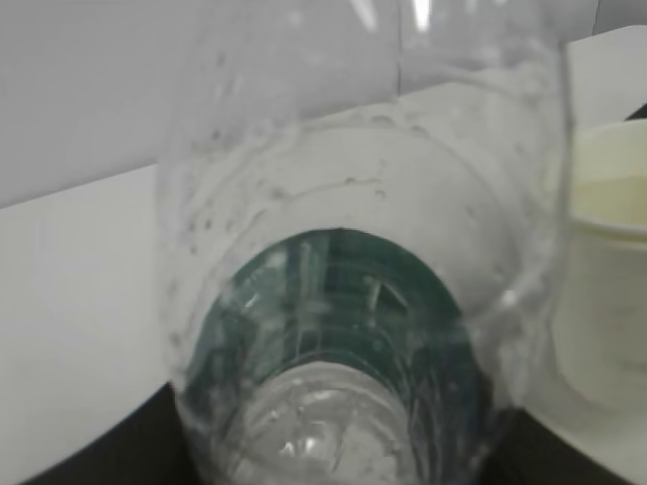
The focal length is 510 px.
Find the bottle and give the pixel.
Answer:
(356, 304)

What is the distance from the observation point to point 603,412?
8.70 inches

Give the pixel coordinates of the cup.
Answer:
[612, 261]

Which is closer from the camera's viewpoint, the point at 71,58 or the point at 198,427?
the point at 198,427

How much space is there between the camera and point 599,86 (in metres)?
0.517

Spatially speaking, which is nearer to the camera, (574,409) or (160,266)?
(574,409)

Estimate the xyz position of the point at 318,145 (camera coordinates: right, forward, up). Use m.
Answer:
(-0.004, 0.403, 0.077)

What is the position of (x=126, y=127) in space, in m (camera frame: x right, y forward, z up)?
(-0.153, 0.398, 0.090)

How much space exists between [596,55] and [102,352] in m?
0.612

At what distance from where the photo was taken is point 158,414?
3.28 inches

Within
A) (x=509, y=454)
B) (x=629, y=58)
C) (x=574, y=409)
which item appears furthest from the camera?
(x=629, y=58)

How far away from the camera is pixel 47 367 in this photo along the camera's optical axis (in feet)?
0.833

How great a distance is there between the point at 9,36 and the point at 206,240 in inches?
7.17

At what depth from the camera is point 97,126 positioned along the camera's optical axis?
38.7cm

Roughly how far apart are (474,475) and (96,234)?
315 millimetres

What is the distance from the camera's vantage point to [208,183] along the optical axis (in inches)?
14.85

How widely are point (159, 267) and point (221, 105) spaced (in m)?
0.169

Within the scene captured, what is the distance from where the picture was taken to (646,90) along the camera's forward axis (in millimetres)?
509

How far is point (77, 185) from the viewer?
1.325 ft
